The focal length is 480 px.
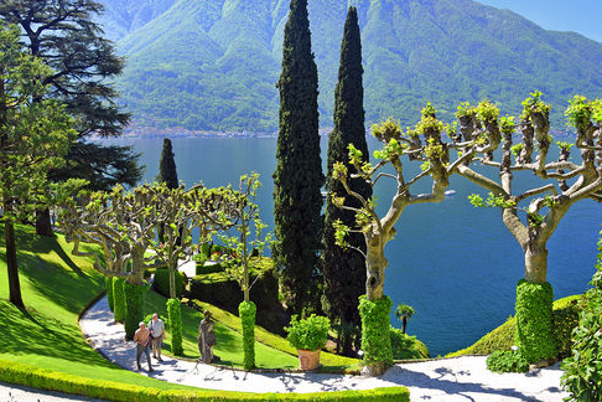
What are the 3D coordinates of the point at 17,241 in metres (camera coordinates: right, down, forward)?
(-17.26, 2.45, 28.96)

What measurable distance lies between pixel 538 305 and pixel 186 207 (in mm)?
14436

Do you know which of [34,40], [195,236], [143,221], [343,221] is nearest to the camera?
[143,221]

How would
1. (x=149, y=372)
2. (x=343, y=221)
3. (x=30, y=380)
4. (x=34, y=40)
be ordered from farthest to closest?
1. (x=34, y=40)
2. (x=343, y=221)
3. (x=149, y=372)
4. (x=30, y=380)

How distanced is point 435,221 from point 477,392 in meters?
65.2

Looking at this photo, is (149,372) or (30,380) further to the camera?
(149,372)

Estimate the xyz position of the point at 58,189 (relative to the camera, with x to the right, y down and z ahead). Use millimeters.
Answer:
(-10082, -496, 19723)

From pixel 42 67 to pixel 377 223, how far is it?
54.2 feet

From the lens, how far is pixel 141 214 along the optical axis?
68.2ft

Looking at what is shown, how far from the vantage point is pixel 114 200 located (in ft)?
68.3

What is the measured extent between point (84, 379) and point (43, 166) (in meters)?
11.2

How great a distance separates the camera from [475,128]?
15.8 meters

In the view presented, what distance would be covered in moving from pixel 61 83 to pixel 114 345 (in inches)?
811

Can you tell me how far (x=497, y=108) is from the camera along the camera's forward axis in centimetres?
1379

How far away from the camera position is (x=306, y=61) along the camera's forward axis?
27.1m

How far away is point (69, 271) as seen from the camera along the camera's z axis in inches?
1110

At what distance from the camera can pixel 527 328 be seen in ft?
46.0

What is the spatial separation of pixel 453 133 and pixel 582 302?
26.9 feet

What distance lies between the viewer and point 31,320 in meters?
19.1

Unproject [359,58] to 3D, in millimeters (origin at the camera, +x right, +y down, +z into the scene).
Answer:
(3244, -7820, 25992)

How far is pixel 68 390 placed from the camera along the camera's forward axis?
41.5ft

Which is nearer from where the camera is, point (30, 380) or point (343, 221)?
point (30, 380)
